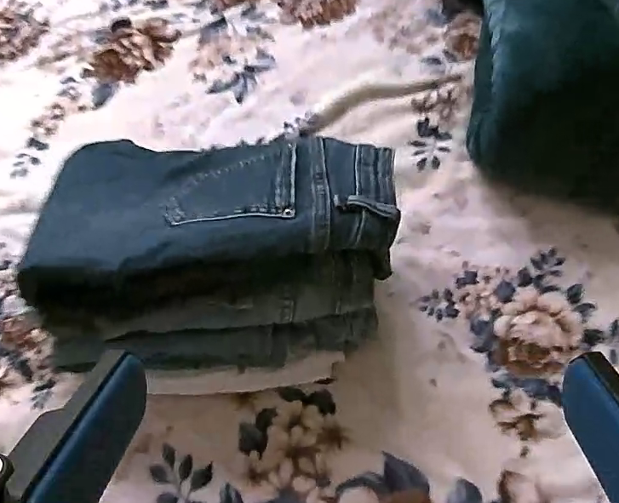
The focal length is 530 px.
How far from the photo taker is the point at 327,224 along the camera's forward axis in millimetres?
387

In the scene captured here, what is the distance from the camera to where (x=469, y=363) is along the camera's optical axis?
49.2 centimetres

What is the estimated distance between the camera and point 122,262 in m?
0.391

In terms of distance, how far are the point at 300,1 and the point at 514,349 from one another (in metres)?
0.624

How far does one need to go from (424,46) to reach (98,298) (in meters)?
0.567

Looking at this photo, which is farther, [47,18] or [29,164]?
[47,18]

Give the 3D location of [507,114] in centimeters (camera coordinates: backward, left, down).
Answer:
(-48.9, -19.9, -13.7)

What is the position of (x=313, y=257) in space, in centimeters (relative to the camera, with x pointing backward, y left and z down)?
(-39.7, -0.3, 0.5)

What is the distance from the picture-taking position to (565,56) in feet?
1.470

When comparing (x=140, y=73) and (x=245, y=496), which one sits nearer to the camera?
(x=245, y=496)

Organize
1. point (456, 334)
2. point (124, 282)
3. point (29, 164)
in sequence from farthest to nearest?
point (29, 164) → point (456, 334) → point (124, 282)

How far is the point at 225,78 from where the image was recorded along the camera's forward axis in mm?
708

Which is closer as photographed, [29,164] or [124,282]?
[124,282]

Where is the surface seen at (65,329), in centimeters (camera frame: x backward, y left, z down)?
(-40.1, 20.3, 6.8)

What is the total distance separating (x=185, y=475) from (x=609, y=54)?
0.589 m

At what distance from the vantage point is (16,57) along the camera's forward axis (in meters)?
0.806

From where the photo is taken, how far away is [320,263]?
1.314ft

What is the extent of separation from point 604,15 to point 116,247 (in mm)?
540

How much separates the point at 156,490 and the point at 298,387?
0.173 m

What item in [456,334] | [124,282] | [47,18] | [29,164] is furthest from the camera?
[47,18]

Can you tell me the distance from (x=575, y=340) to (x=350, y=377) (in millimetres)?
236

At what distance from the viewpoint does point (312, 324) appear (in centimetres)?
41.3

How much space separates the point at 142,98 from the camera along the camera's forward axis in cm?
70.7
